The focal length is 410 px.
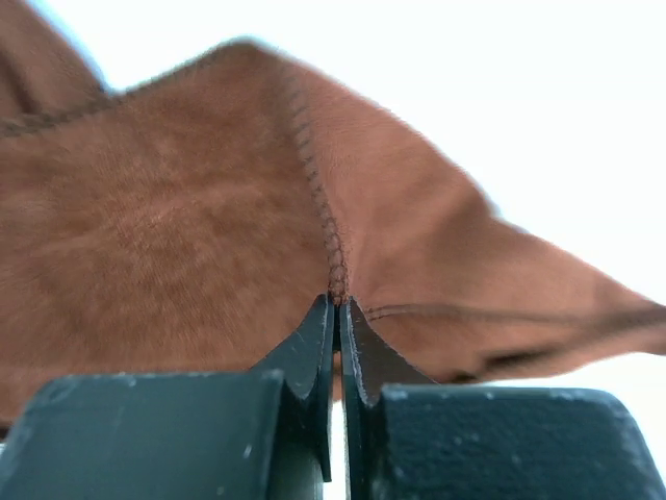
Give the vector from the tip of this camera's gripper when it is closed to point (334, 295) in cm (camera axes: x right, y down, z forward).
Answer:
(-0.1, -0.4, 0.2)

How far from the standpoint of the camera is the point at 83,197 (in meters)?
0.14

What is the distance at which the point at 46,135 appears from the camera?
13.7cm

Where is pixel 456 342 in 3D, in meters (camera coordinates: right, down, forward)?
(0.055, 0.041, 0.196)

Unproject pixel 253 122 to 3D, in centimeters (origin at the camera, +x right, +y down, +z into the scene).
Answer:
(-3.3, -5.0, 15.1)

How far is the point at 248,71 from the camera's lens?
147 mm

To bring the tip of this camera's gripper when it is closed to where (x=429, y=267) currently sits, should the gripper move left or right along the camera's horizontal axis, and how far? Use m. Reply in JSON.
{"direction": "right", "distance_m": 0.041}

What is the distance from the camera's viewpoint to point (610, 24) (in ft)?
0.54

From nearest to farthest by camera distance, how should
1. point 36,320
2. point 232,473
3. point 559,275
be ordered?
point 232,473, point 36,320, point 559,275

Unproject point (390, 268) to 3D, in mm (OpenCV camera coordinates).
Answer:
(21, 5, 179)

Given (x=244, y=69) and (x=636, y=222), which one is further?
(x=636, y=222)

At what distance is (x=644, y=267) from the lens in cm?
21.8

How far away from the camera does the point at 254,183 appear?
0.508 feet

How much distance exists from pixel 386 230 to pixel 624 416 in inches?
5.56

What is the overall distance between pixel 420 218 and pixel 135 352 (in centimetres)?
12.4

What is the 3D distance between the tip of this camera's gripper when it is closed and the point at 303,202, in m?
0.04

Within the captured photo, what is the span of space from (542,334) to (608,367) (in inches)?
2.63

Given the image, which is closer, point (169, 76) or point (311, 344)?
point (311, 344)

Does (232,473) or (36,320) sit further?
(36,320)

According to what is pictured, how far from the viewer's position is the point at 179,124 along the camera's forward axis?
147 millimetres

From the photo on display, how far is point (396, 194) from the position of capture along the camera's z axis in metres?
0.17

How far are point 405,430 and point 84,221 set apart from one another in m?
0.15

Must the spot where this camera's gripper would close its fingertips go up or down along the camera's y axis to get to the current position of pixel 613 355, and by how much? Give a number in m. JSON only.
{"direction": "down", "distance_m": 0.037}

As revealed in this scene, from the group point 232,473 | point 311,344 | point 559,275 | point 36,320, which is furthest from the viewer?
point 559,275

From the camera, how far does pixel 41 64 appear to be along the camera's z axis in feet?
0.44

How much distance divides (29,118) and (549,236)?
0.725 feet

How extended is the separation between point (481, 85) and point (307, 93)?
0.07m
